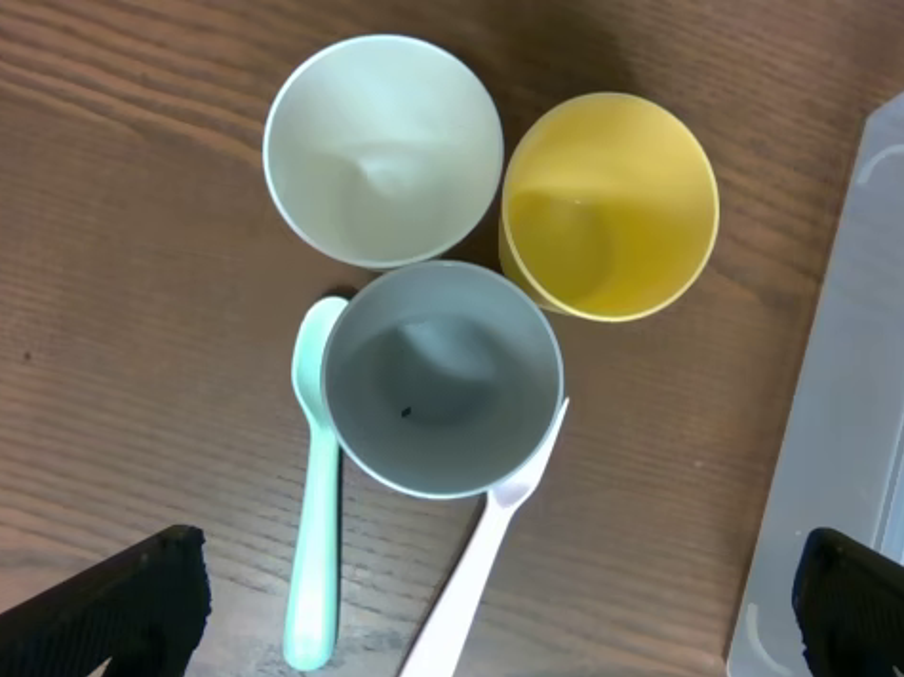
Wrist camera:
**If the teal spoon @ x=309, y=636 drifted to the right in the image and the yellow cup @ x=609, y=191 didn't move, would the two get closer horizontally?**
yes

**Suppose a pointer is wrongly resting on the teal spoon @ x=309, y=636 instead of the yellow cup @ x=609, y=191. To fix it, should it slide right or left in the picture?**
right

